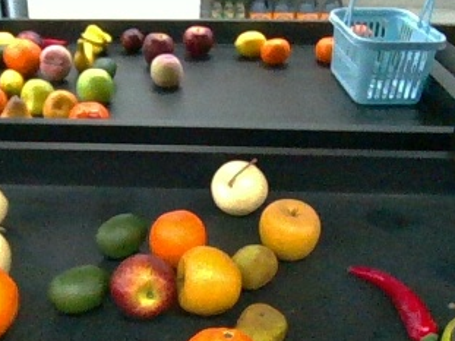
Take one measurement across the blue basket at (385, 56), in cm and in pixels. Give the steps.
Actual size ≈ 25.8 cm
Edges: (334, 43), (445, 43)
Size in the image = 445 − 334 = 111 px
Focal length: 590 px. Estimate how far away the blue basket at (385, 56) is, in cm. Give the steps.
Depth = focal length × actual size ÷ size in the image = 590 × 25.8 ÷ 111 = 137.1 cm
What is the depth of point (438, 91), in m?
1.307
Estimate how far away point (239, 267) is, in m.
0.766
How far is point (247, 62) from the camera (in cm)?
160.9
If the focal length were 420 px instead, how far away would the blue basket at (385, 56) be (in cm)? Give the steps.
Depth = focal length × actual size ÷ size in the image = 420 × 25.8 ÷ 111 = 97.6 cm
